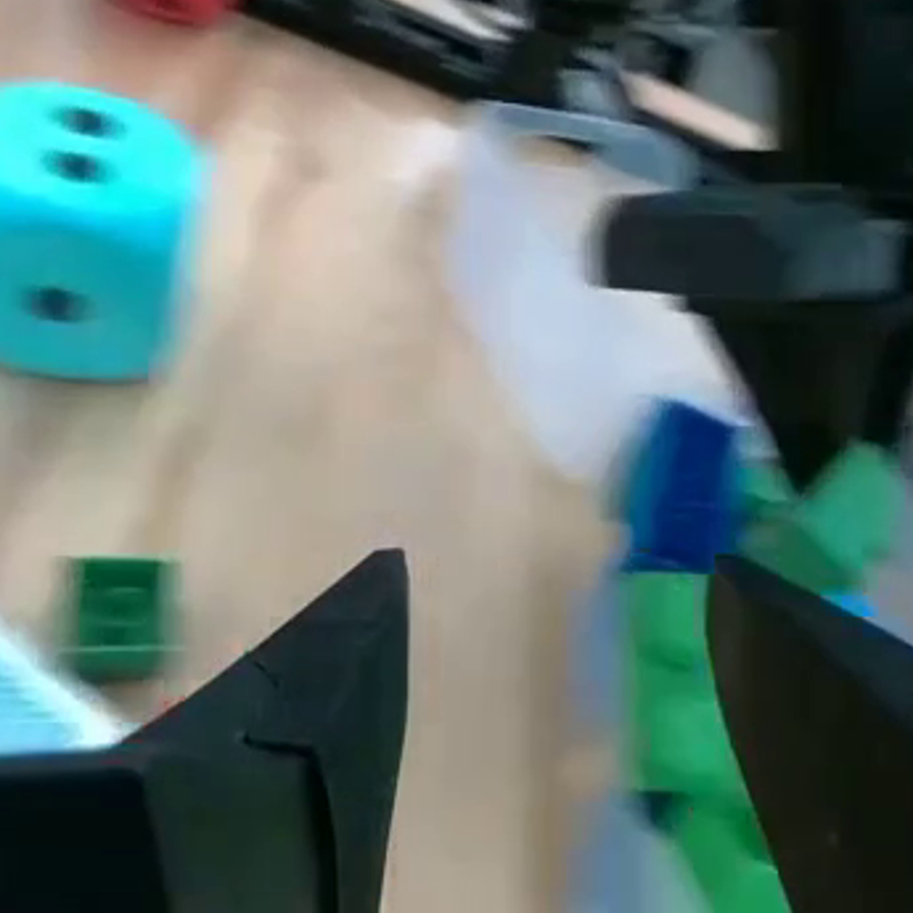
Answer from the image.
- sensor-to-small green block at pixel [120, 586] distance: 26.4 centimetres.
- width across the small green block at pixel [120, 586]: 2.7 centimetres.
